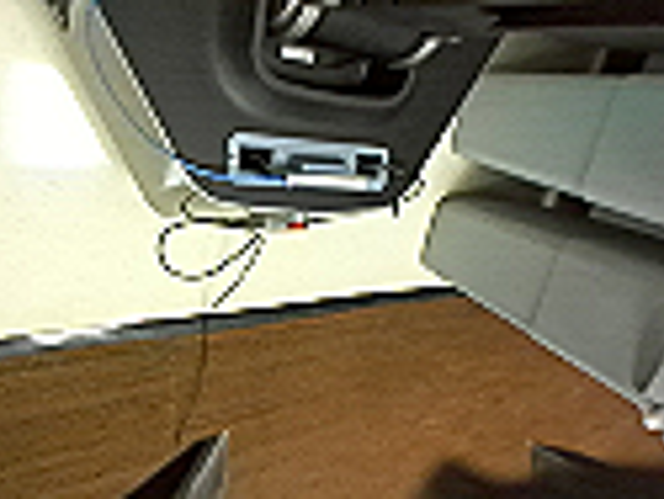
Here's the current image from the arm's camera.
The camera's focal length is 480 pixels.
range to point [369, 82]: 0.611 m
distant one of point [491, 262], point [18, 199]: Point [491, 262]
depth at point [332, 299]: 1.162 m
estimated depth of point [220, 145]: 0.490 m
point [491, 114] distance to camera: 1.086 m
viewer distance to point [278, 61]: 0.551 m
